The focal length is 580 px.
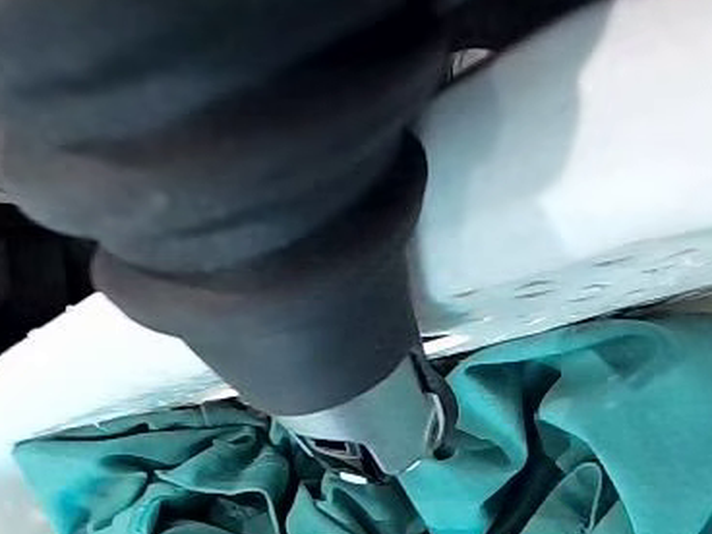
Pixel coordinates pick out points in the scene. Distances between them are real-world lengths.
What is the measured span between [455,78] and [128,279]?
0.045m

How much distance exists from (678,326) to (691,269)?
0.028 meters

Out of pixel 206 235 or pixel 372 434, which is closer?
pixel 206 235

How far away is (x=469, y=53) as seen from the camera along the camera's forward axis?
0.076 m

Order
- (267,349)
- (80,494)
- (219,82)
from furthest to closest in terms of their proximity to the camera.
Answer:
(80,494) → (267,349) → (219,82)

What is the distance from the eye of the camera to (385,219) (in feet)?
0.217

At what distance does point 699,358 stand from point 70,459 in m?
0.175

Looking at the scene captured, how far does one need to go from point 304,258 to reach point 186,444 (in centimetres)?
14.0

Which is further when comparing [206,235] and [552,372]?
[552,372]

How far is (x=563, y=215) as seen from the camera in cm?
7.1

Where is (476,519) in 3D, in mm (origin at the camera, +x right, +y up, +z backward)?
(32, -66, -144)

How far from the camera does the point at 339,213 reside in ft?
0.209

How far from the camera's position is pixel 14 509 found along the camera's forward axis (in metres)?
0.183

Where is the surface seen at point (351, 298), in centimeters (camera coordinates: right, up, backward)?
(0.0, -0.4, -6.9)

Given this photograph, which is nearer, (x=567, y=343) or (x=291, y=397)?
(x=291, y=397)

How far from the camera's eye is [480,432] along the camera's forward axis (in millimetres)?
153

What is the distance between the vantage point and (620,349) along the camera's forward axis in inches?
5.12

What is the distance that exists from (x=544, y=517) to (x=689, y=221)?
115mm

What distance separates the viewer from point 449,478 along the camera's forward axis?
15.5 centimetres

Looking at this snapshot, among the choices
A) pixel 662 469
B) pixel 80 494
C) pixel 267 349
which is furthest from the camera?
pixel 80 494

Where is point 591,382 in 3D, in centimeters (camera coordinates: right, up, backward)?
(5.6, -2.7, -13.3)

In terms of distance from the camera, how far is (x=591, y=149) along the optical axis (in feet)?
0.220
